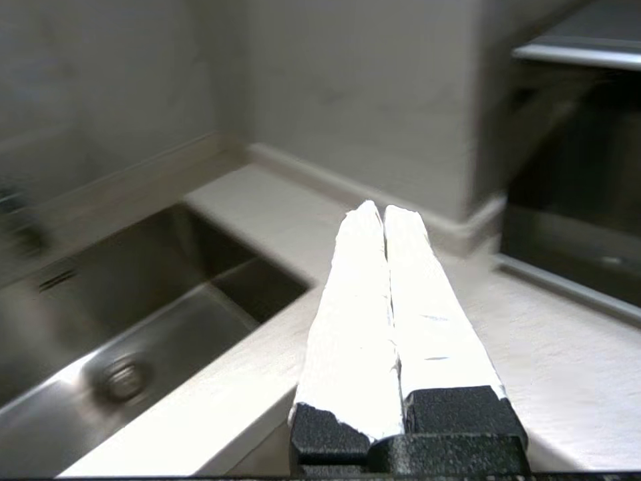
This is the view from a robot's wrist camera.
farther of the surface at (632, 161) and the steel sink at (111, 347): steel sink at (111, 347)
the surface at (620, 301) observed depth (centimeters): 46.0
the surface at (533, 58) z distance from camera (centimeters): 40.8
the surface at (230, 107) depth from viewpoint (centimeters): 94.8
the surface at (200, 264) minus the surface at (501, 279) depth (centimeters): 25.7
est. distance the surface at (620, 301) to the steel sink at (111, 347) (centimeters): 73.9
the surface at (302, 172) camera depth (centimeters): 82.4
